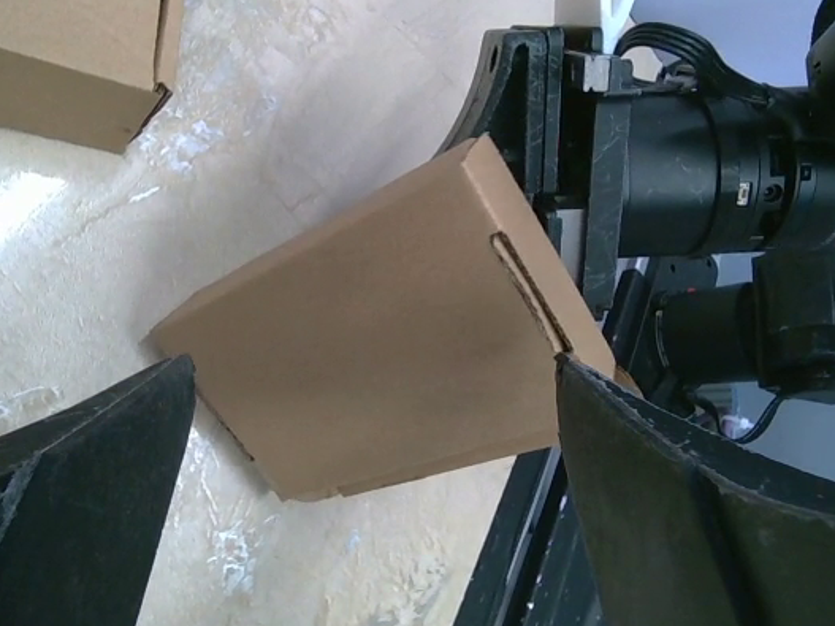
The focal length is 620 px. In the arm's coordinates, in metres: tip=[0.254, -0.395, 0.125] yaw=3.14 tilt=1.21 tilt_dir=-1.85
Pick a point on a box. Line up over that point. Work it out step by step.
Box: pixel (376, 354)
Going straight down, the gripper lands at: (248, 391)
Error right in the picture ≈ 0.020 m
Error up in the picture ≈ 0.008 m
Picture right, in the arm's axes = (cos(yaw), sin(yaw)) = (cos(3.14), sin(3.14)) = (-1.000, 0.002)
Picture up, in the arm's axes = (-sin(yaw), cos(yaw)) = (-0.002, -1.000)
Move = error right · picture right + error up · picture up = 0.020 · (-1.000, 0.002) + 0.008 · (-0.002, -1.000) = (-0.020, -0.008) m
Target = tip + move = (0.254, -0.395) + (-0.020, -0.008) = (0.234, -0.403) m
Distance to move = √((-0.020)² + (-0.008)²) = 0.022 m
Lined up to begin with (within 0.02 m)? 0.022 ≥ 0.02, so no
